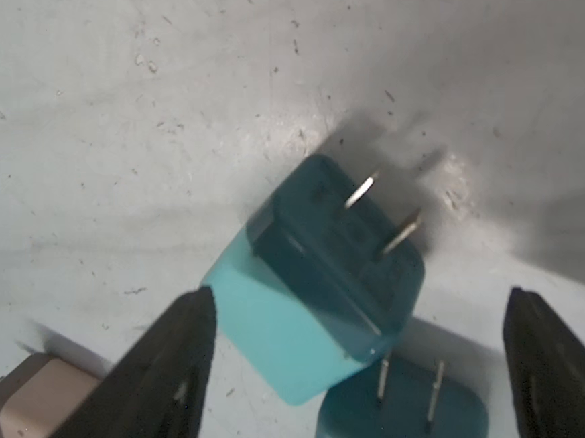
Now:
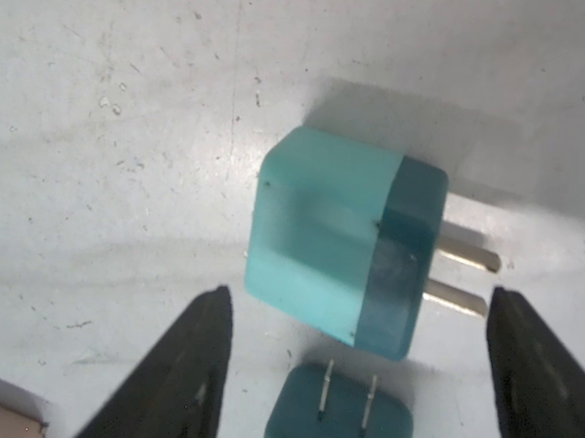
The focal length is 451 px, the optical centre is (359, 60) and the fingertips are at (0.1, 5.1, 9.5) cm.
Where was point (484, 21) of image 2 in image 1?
out of view
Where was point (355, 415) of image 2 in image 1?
[419, 405]
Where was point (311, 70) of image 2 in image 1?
[355, 7]
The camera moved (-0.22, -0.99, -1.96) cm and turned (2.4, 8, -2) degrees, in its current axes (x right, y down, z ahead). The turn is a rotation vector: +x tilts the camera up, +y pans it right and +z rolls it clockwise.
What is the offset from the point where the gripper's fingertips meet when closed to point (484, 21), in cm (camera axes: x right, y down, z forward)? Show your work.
Match in image 1: out of view, so can't triangulate
Depth by eye ≈ 11.1 cm
Right of the camera = (x - centre x) · depth / focal length = (484 - 359) · 11.1 / 451 = 3.1 cm
Down from the camera = (y - centre y) · depth / focal length = (21 - 60) · 11.1 / 451 = -1.0 cm
Offset = (right, down, depth) - fingertips = (3.1, -1.0, 11.1) - (0.1, 5.1, 9.5) = (3.0, -6.1, 1.6) cm
Is that point where the fingertips would close? no
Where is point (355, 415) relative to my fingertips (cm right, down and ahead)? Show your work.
Match in image 1: (419, 405)
Lens distortion: small, but non-square pixels can throw off triangulation
Depth by eye ≈ 13.3 cm
Right of the camera ≈ -0.1 cm
Down from the camera ≈ 9.8 cm
Offset = (right, down, depth) - fingertips = (-0.1, 9.8, 13.3) - (0.1, 5.1, 9.5) = (-0.2, 4.7, 3.8) cm
Is that point where the fingertips would close? no
